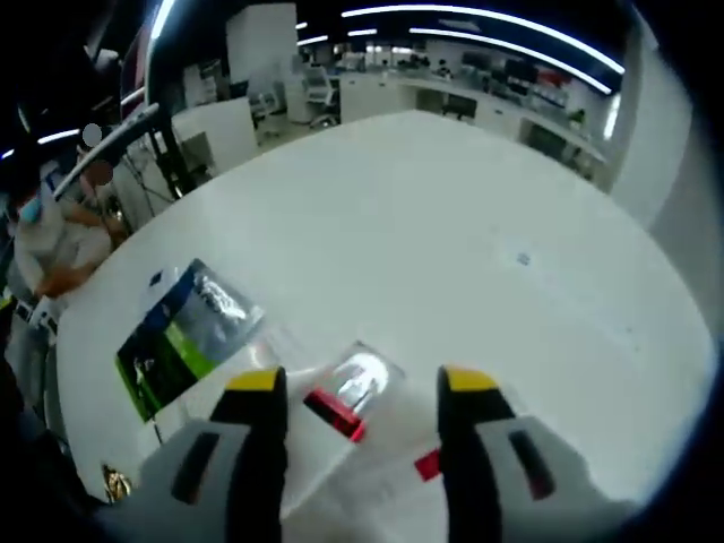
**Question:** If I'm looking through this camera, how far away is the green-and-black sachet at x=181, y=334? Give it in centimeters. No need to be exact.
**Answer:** 16 centimeters

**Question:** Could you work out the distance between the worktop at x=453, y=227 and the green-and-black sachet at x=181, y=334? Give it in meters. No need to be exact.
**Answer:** 0.30 meters

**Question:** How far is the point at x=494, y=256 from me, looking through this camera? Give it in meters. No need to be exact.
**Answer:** 0.22 meters

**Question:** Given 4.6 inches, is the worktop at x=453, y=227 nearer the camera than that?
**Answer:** no

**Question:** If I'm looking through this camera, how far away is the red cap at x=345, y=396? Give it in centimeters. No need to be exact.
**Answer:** 14 centimeters

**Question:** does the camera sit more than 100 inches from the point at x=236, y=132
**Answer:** no

